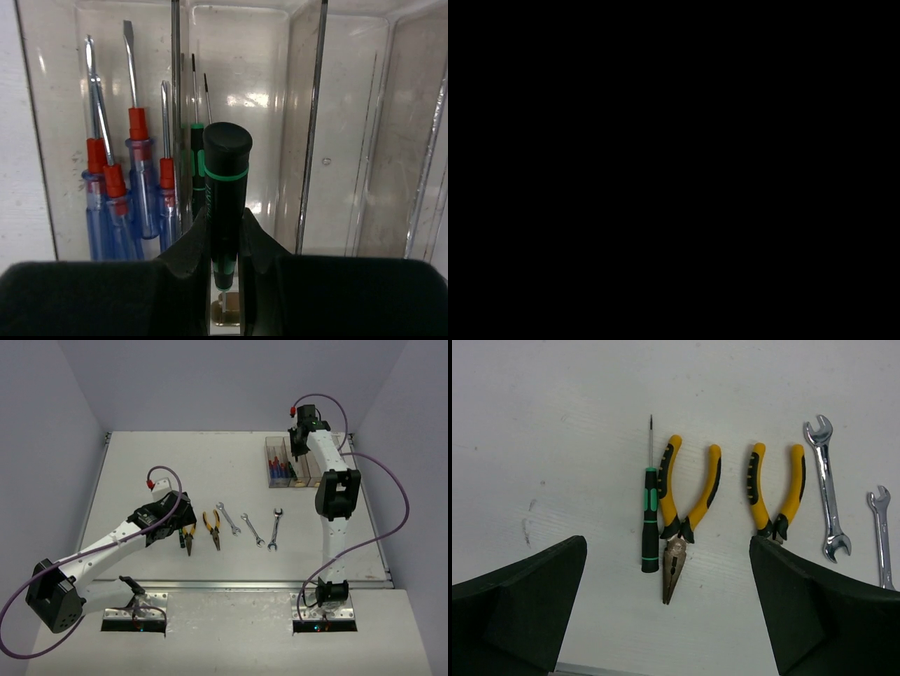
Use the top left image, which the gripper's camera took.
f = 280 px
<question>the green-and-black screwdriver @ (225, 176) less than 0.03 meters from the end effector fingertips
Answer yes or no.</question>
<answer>No.</answer>
